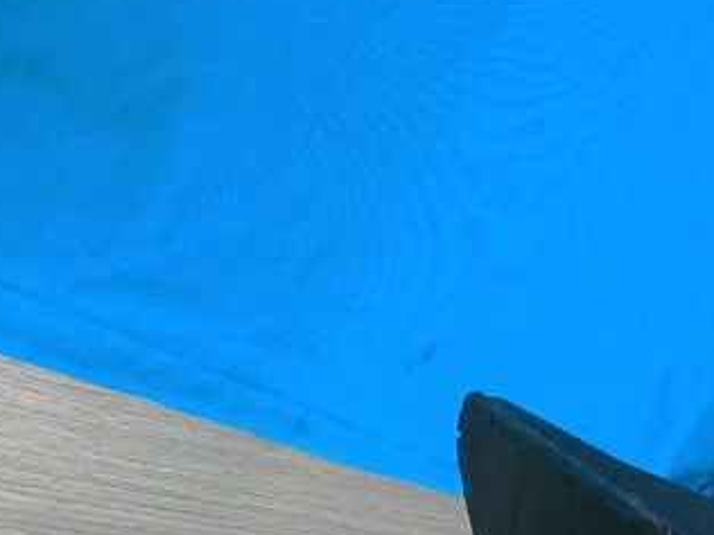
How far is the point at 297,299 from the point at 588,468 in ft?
0.612

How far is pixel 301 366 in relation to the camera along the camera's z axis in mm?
300

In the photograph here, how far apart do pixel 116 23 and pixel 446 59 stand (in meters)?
0.108

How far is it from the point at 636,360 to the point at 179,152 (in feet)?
0.774

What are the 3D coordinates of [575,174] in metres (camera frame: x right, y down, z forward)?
(0.077, -0.033, 0.336)

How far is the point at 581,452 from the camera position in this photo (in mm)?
114

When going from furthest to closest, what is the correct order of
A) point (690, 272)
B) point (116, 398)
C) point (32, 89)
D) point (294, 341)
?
point (690, 272) > point (294, 341) > point (116, 398) > point (32, 89)

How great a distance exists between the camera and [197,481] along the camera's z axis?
294 mm

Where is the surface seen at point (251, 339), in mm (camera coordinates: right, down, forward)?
(-34, 23, 284)

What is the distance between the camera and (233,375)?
28.5 centimetres

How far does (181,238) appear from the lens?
25.7cm

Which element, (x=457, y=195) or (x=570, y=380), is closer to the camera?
(x=457, y=195)

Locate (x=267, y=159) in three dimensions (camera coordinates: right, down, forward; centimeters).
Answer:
(-2.7, -3.2, 26.3)

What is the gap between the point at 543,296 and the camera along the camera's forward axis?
0.351 meters

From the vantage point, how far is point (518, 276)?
33.9 cm

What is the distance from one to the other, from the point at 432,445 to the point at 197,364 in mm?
114

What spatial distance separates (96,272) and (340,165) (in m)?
0.083

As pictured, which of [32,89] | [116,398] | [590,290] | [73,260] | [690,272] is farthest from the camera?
[690,272]

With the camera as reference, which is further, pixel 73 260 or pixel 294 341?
pixel 294 341

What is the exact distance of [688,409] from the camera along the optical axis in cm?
43.1

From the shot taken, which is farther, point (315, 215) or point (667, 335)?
point (667, 335)

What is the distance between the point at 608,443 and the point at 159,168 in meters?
0.255

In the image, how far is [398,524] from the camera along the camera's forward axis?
35.7cm
